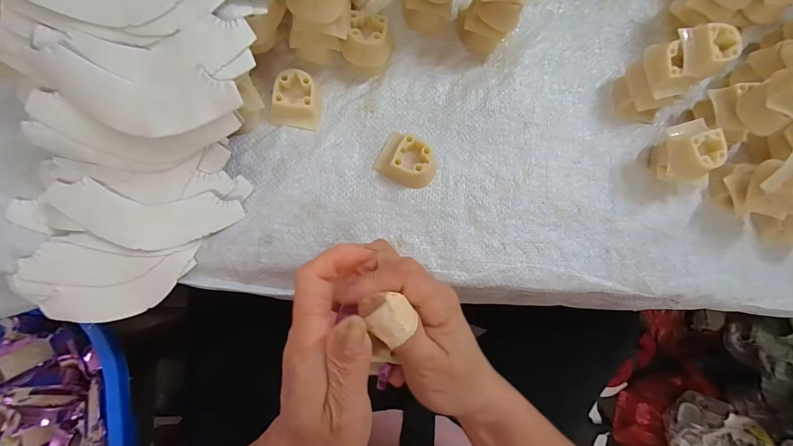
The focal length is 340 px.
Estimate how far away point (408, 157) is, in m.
0.262
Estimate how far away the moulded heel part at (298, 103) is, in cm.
26.6
